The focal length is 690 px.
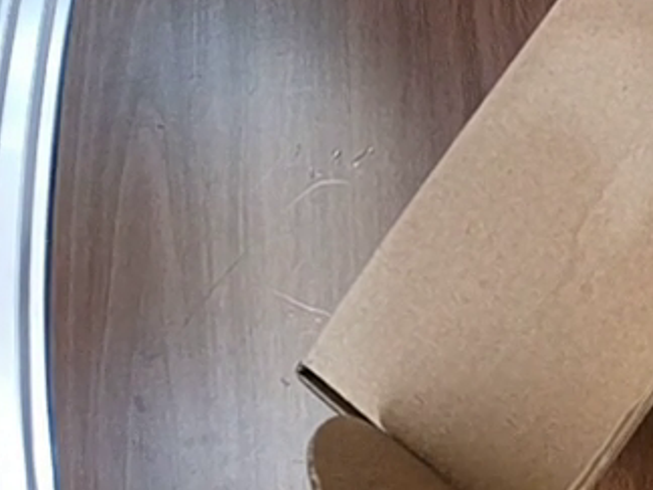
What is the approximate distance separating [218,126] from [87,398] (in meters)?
0.129

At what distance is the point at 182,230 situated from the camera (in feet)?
0.908

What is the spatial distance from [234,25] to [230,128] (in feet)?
0.155

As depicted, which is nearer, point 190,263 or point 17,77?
point 190,263

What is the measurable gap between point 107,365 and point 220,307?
61mm

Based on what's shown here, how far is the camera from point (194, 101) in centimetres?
28.5

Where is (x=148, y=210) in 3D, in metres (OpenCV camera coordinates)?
(-0.076, -0.013, 0.285)

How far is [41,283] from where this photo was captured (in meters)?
0.301

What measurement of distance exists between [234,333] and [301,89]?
98 mm

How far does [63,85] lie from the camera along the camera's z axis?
31.6 cm

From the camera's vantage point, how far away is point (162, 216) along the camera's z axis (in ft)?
0.923

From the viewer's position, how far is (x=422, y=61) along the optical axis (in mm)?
252

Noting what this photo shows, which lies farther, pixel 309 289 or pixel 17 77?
pixel 17 77

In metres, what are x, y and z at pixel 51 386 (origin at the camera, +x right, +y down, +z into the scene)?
(-0.125, 0.064, 0.291)

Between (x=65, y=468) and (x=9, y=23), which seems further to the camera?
(x=9, y=23)

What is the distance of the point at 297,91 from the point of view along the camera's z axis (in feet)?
0.880

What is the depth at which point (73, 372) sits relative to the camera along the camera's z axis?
11.32 inches

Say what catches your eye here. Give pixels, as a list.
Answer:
- box [593,238]
